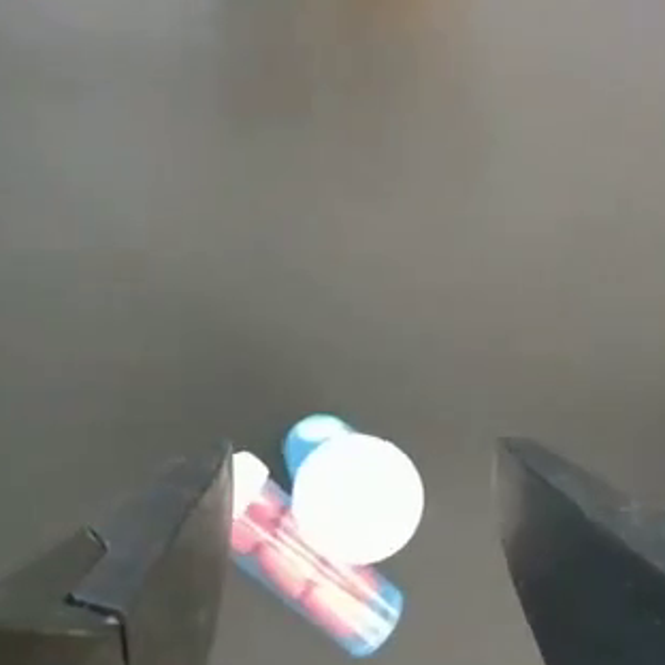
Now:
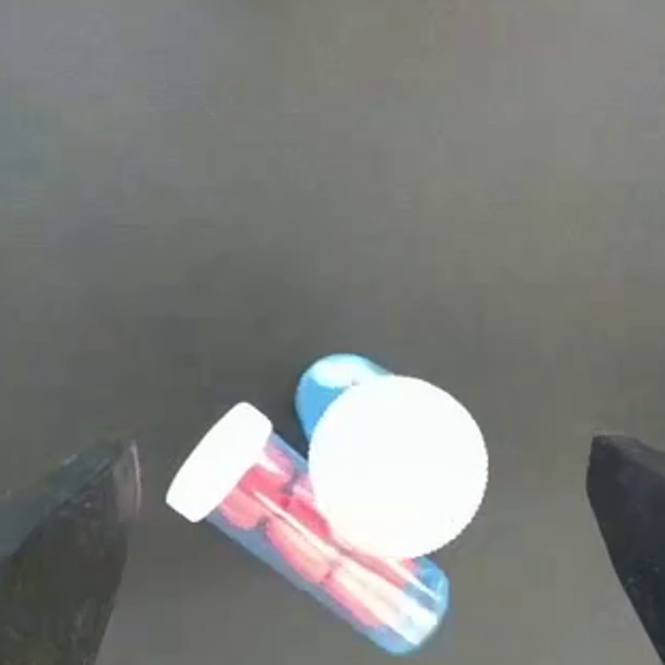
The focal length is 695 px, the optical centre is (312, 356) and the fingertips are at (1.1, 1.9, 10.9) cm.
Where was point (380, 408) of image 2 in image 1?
[349, 462]
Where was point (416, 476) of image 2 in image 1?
[373, 510]
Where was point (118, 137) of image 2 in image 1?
[144, 229]
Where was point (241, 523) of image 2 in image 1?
[240, 548]
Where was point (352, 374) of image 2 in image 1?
[328, 432]
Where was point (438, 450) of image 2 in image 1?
[389, 496]
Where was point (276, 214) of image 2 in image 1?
[268, 297]
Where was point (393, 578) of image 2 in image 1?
[359, 595]
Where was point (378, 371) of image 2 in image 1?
[347, 430]
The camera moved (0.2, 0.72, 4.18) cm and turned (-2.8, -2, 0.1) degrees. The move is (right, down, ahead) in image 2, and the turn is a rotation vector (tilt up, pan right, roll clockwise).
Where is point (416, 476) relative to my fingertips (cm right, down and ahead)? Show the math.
Match in image 1: (373, 510)
Lens distortion: small
Corrected for the turn = (373, 510) rotated by (2.8, 2, -0.1) degrees = (397, 475)
Disparity in x = 397 - 416 = -19 px
Pixels from centre = 397 - 312 = 85 px
Depth = (focal length · move right - pixels from centre · move ahead) / disparity = (695 · 0.2 - 85 · 4.18) / (-19) = (139 - 355.3) / (-19) = -216.3 / (-19) = 11.4 cm
Right of the camera = (x - centre x) · depth / focal length = (416 - 312) · 11.4 / 695 = 1.7 cm
Down from the camera = (y - centre y) · depth / focal length = (476 - 356) · 11.4 / 695 = 2.0 cm
From the fingertips = (right, down, depth) - fingertips = (1.7, 2.0, 11.4) - (1.1, 1.9, 10.9) = (0.6, 0.1, 0.5) cm
Is that point where the fingertips would close? yes
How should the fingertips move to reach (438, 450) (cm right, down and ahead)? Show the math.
Match in image 1: (389, 496)
Lens distortion: small
Corrected for the turn = (389, 496) rotated by (2.8, 2, -0.1) degrees = (413, 461)
Disparity in x = 413 - 438 = -25 px
Pixels from centre = 413 - 312 = 101 px
Depth = (focal length · move right - pixels from centre · move ahead) / disparity = (695 · 0.2 - 101 · 4.18) / (-25) = (139 - 422.18) / (-25) = -283.18 / (-25) = 11.3 cm
Right of the camera = (x - centre x) · depth / focal length = (438 - 312) · 11.3 / 695 = 2.0 cm
Down from the camera = (y - centre y) · depth / focal length = (450 - 356) · 11.3 / 695 = 1.5 cm
From the fingertips = (right, down, depth) - fingertips = (2.0, 1.5, 11.3) - (1.1, 1.9, 10.9) = (0.9, -0.4, 0.4) cm
Is that point where the fingertips would close? yes
